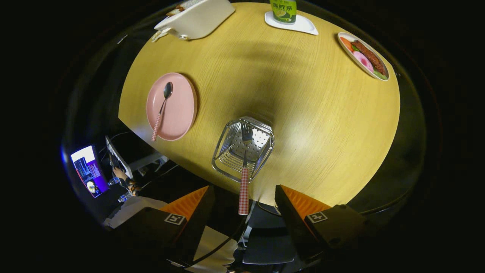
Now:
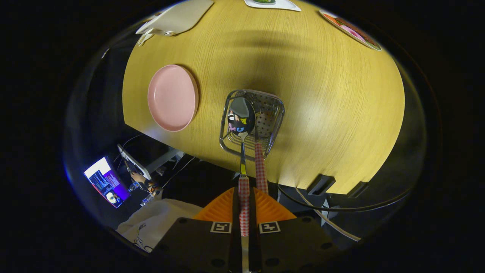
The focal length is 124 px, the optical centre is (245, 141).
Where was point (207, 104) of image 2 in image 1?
[203, 120]
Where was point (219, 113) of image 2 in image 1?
[213, 132]
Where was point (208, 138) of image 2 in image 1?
[198, 154]
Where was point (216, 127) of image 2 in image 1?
[207, 145]
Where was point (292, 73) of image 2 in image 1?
[288, 105]
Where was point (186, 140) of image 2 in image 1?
[177, 152]
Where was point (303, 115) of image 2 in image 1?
[290, 144]
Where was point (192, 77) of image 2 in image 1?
[194, 89]
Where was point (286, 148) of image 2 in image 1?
[270, 172]
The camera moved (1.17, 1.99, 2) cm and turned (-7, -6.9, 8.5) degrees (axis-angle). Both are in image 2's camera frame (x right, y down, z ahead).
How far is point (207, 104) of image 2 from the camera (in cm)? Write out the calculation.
Match in image 1: (203, 120)
Lens distortion: too large to triangulate
Estimated depth ≈ 26.5 cm
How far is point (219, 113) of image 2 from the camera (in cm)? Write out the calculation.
Match in image 1: (213, 132)
Lens distortion: small
With the camera's turn undone = (213, 132) rotated by (7, 6.9, -8.5) degrees = (226, 121)
Parallax in y = 121 − 113 = 8 px, too small to triangulate
Estimated depth ≈ 26.9 cm
